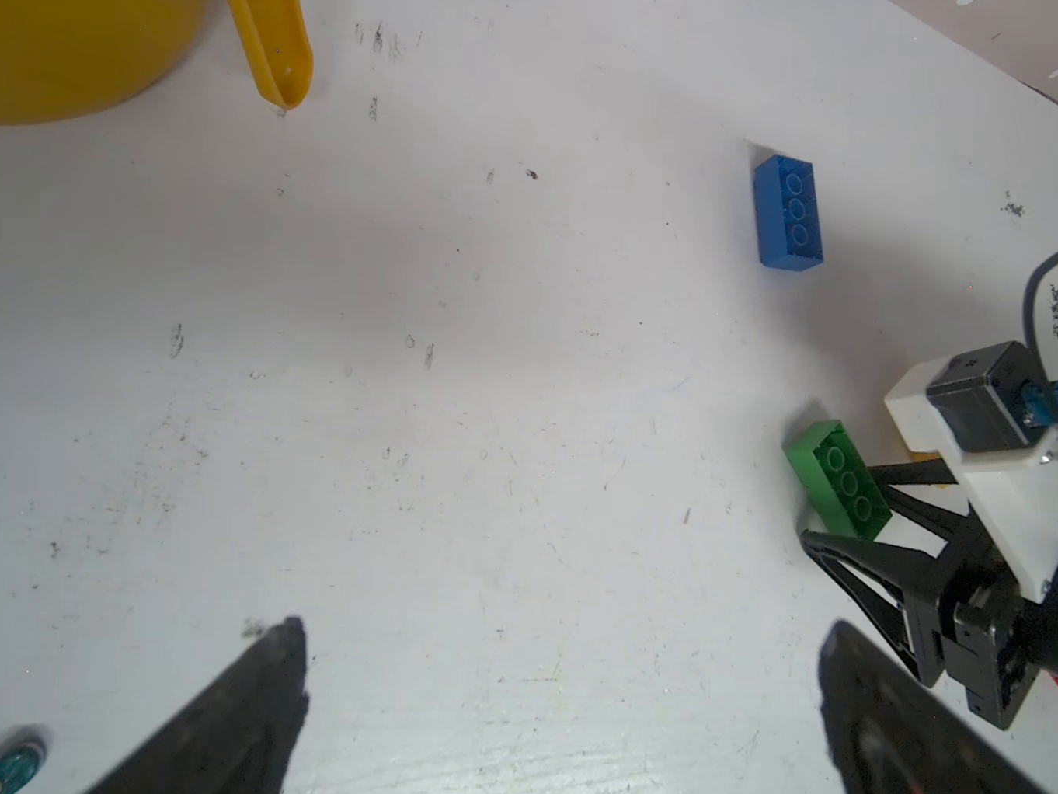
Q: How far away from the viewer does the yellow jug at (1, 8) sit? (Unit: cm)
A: I'd say 14.9 cm.
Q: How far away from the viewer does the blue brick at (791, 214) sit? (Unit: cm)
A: I'd say 32.4 cm.
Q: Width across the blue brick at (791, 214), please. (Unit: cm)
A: I'd say 3.8 cm.
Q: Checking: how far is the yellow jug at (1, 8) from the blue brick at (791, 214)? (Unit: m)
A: roughly 0.350 m
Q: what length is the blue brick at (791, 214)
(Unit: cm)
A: I'd guess 7.1 cm.
